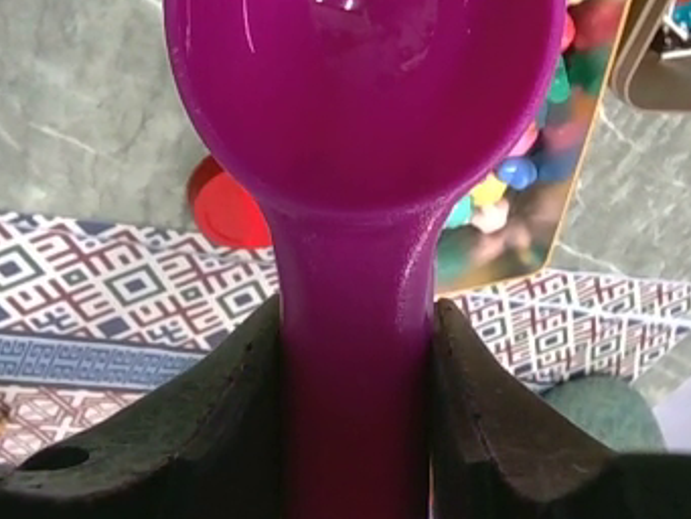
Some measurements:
Pixel (x=426, y=507) appears at a camera distance of 12.5cm.
Between pixel (x=262, y=345) and pixel (x=183, y=187), the one closer to the camera is pixel (x=262, y=345).
Between pixel (x=272, y=459) and pixel (x=681, y=153), the one closer to the camera is pixel (x=272, y=459).
